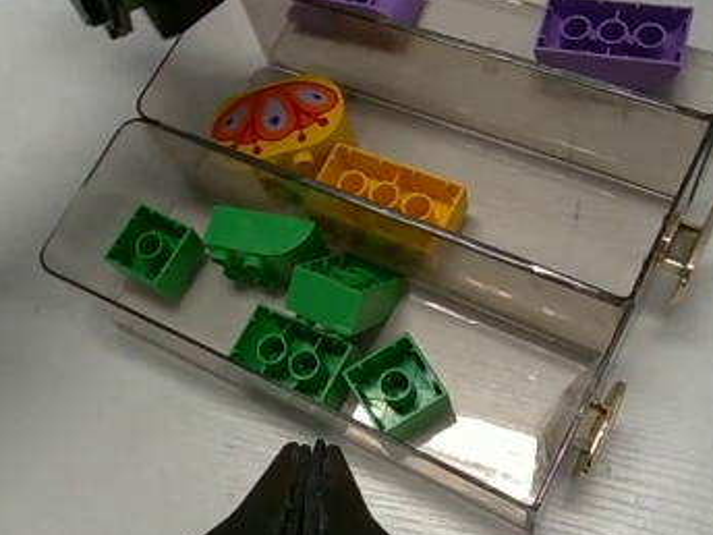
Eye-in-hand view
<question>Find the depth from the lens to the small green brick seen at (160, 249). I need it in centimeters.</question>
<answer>Depth: 36.9 centimeters.</answer>
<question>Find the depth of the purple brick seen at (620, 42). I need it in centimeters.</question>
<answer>Depth: 35.5 centimeters.</answer>
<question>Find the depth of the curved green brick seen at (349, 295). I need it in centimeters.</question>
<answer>Depth: 32.2 centimeters.</answer>
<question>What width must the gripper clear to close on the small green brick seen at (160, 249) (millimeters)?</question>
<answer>39 millimeters, roughly.</answer>
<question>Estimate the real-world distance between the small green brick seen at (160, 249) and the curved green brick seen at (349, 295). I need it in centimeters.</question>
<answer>Around 10.1 centimeters, point to point.</answer>
